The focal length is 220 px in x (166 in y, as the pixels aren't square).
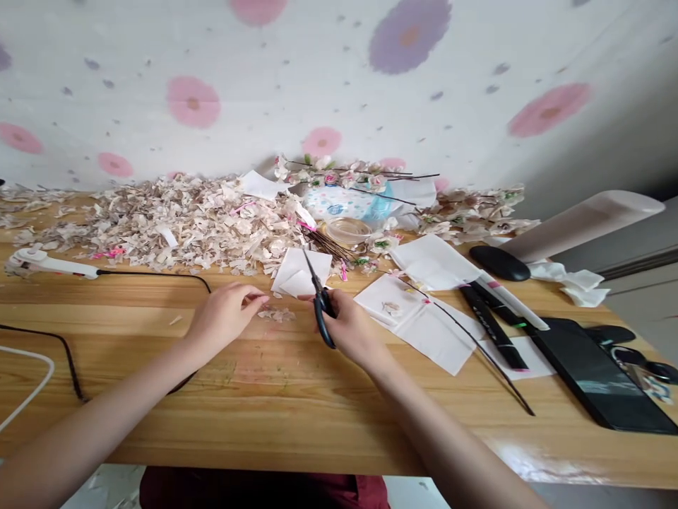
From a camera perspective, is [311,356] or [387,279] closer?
[311,356]

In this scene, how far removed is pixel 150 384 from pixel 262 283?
0.220 m

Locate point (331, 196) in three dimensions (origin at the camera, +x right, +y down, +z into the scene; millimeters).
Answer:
(-19, -151, 457)

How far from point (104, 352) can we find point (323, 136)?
0.600 metres

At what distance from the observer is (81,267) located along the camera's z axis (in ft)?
0.812

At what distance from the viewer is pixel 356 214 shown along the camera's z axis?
516 millimetres

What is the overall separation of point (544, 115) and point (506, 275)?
1.217 feet

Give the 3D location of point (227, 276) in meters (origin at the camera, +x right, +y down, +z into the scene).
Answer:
(-0.190, 0.053, 0.350)

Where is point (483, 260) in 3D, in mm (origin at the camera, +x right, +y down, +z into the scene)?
(247, 14, 537)

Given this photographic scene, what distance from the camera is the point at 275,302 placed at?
0.353m

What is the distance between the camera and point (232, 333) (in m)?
0.235

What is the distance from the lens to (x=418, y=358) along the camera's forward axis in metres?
0.360

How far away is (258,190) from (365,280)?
0.291 meters

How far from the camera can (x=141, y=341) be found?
0.244 metres

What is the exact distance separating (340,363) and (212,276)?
0.256m

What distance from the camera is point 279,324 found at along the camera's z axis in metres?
0.323

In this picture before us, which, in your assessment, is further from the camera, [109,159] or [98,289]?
[109,159]

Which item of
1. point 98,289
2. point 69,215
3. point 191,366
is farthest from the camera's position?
point 69,215

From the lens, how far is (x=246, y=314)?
10.41 inches

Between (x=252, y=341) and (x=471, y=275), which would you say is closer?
(x=252, y=341)

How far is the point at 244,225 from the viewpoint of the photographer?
0.353 meters

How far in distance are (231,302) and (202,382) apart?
5.49 inches

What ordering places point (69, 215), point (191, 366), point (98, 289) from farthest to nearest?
point (69, 215) > point (98, 289) > point (191, 366)
